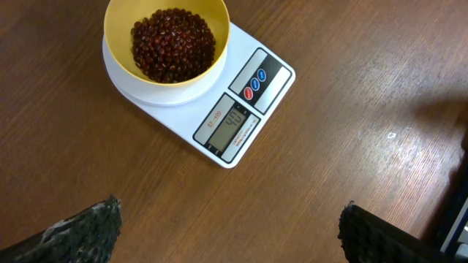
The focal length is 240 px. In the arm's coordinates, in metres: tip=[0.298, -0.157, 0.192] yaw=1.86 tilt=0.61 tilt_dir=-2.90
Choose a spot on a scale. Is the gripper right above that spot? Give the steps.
Scale: pixel (215, 112)
Where the gripper would land: (227, 183)
Offset right in the image ≈ -0.016 m
Offset up in the image ≈ 0.084 m
Image right, in the arm's axes = (cos(yaw), sin(yaw)) = (cos(1.86), sin(1.86)) = (-0.285, 0.958)
Image up, in the arm's axes = (-sin(yaw), cos(yaw)) = (-0.958, -0.285)
Move = offset right × image right + offset up × image up = -0.016 × (-0.285, 0.958) + 0.084 × (-0.958, -0.285) = (-0.076, -0.039) m
Goal = tip + move = (0.298, -0.157) + (-0.076, -0.039) = (0.222, -0.196) m
Distance to move = √((-0.076)² + (-0.039)²) = 0.085 m
Lined up (within 0.02 m)? 0.085 ≥ 0.02, so no
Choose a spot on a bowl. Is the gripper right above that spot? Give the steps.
Bowl: pixel (127, 11)
Where the gripper would land: (227, 183)
Offset right in the image ≈ -0.107 m
Offset up in the image ≈ 0.177 m
Image right, in the arm's axes = (cos(yaw), sin(yaw)) = (cos(1.86), sin(1.86)) = (-0.285, 0.958)
Image up, in the arm's axes = (-sin(yaw), cos(yaw)) = (-0.958, -0.285)
Move = offset right × image right + offset up × image up = -0.107 × (-0.285, 0.958) + 0.177 × (-0.958, -0.285) = (-0.139, -0.153) m
Goal = tip + move = (0.298, -0.157) + (-0.139, -0.153) = (0.159, -0.310) m
Distance to move = √((-0.139)² + (-0.153)²) = 0.207 m
Lined up (within 0.02 m)? 0.207 ≥ 0.02, so no
